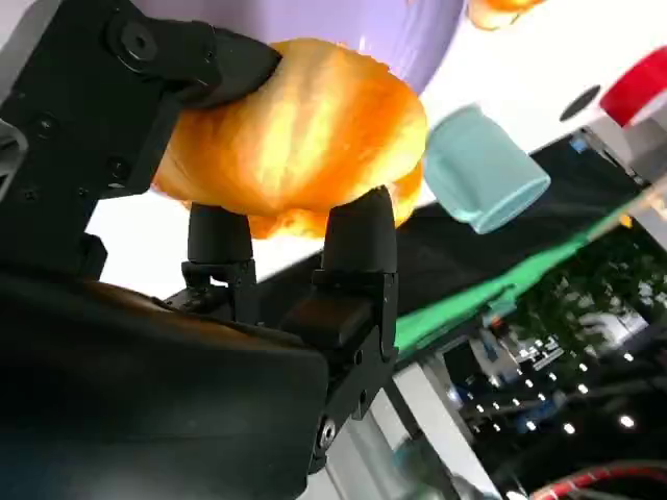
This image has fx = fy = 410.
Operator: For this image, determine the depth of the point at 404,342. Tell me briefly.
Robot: Maybe 88.7 centimetres.
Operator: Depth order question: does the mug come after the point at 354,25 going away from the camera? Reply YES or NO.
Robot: YES.
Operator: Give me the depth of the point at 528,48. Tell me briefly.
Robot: 34.3 centimetres.
